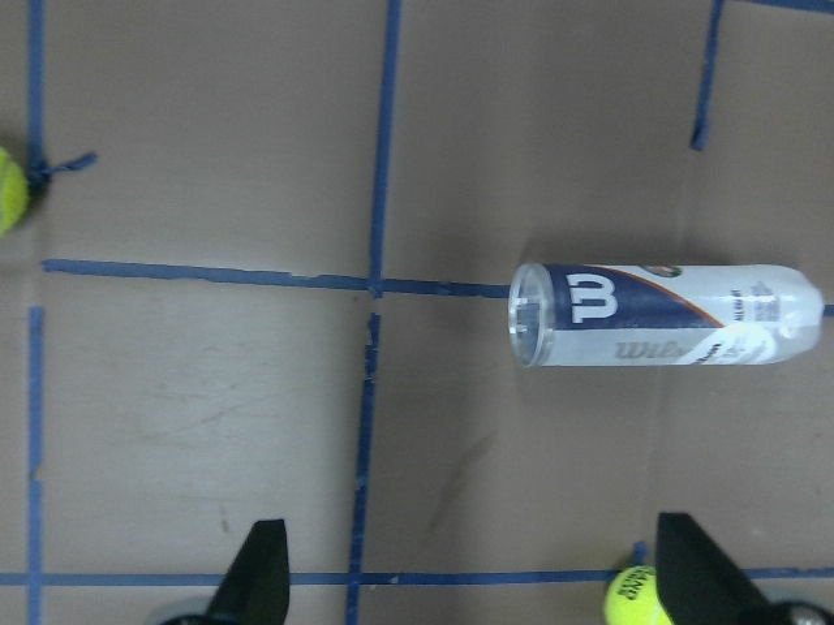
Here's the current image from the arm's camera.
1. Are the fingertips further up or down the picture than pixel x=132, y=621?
up
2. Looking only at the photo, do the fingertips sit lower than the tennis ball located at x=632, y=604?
no
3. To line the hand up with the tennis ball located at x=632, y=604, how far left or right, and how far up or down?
right: 0.150 meters, then down: 0.201 meters
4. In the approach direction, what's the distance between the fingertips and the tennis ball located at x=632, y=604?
0.287 meters
